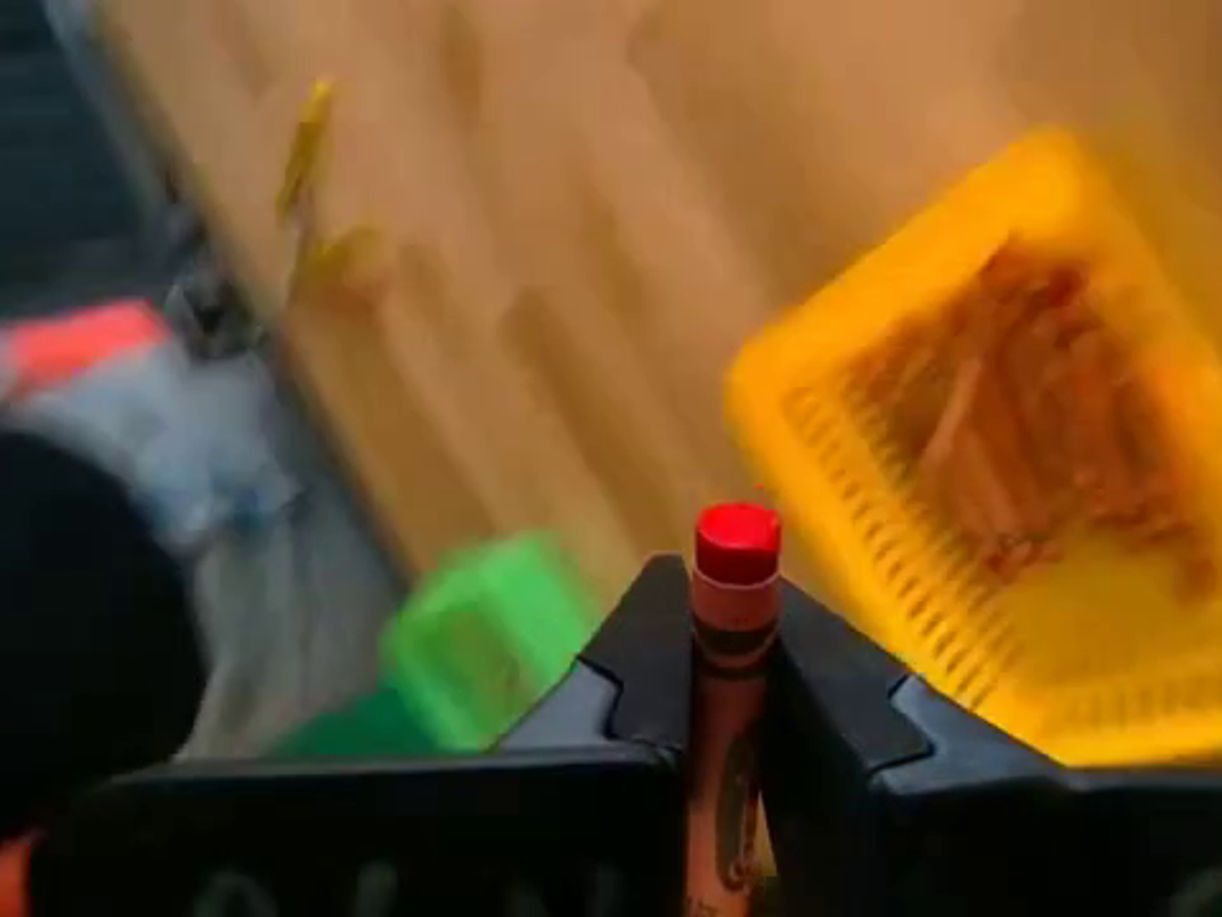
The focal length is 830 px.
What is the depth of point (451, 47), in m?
0.361
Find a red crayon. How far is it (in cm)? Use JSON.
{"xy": [739, 531], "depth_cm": 7.9}
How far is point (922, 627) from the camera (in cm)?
25.9
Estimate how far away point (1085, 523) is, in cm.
25.5
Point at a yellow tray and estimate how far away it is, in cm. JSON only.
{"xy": [1126, 676], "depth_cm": 24.6}
